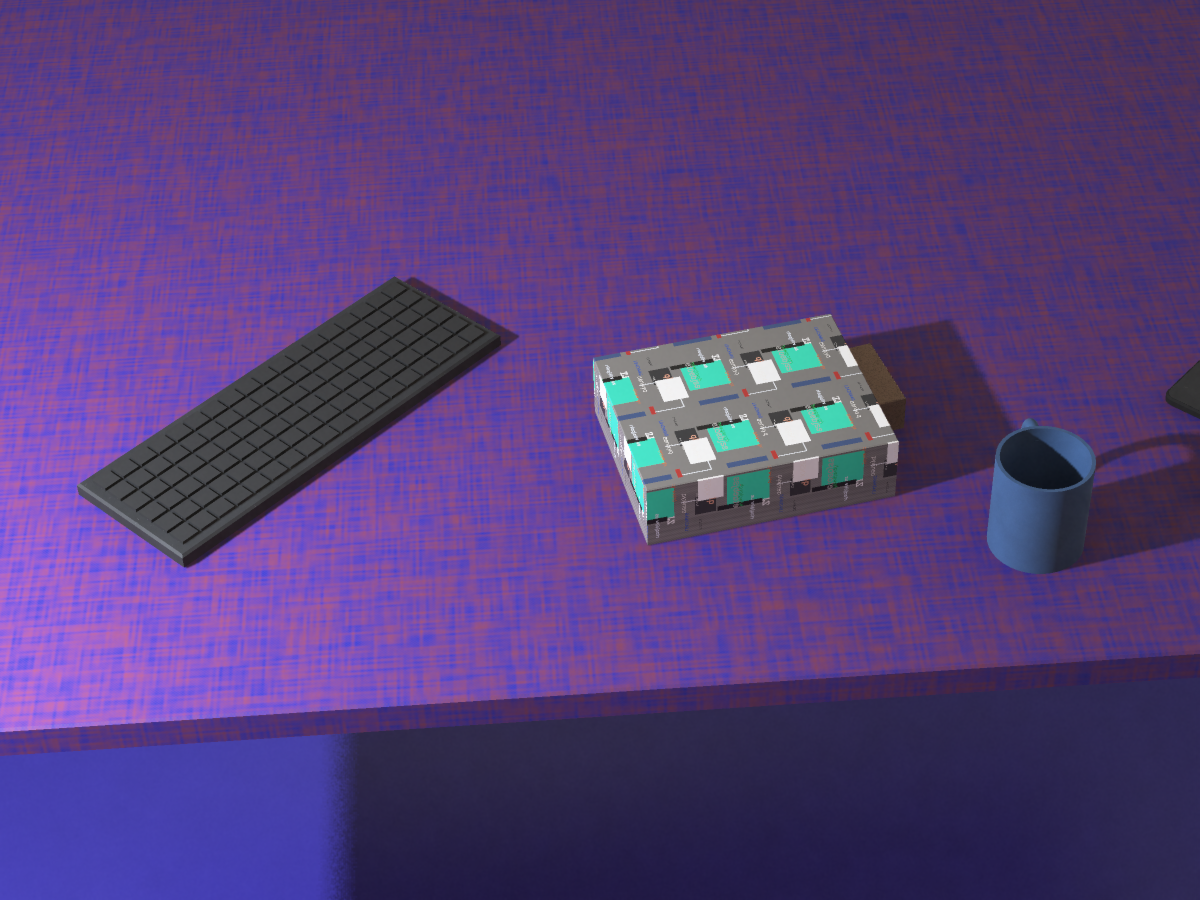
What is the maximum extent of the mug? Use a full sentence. The physical length of the mug comes to roughly 0.11 m.
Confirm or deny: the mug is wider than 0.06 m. Yes.
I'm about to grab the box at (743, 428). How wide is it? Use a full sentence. The real-world width of the box at (743, 428) is close to 0.21 m.
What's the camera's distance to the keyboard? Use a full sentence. The z-distance from the camera to the keyboard is 1.98 m.
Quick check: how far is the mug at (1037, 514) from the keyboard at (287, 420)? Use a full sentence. As the crow flies, the mug at (1037, 514) to the keyboard at (287, 420) is 0.62 m.
